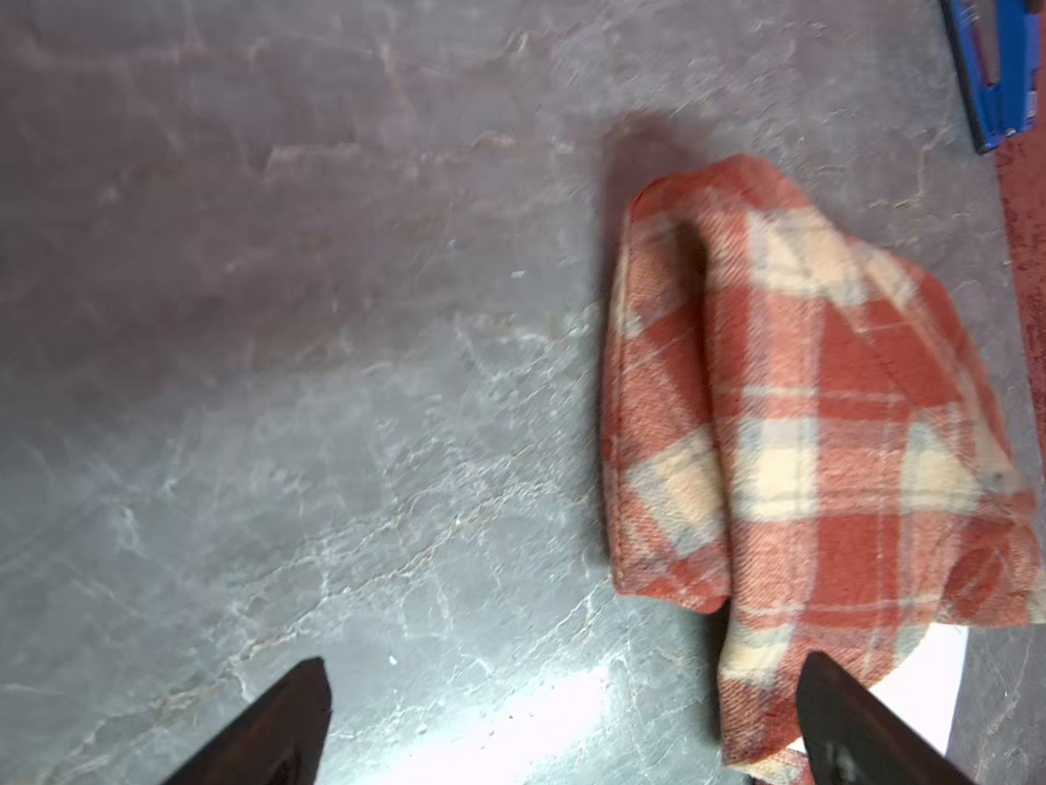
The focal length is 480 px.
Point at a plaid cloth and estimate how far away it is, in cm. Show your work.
Position in the image: (818, 489)
Opposite edges: (636, 199), (909, 652)
Size in the image = sqrt((909 - 636)^2 + (652 - 199)^2) = 529 px
Real size: about 24.0 cm
Depth = focal length * real size / size in the image = 480 * 24.0 / 529 = 21.8 cm
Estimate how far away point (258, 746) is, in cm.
7.3
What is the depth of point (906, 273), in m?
0.261
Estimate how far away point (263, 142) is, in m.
0.180
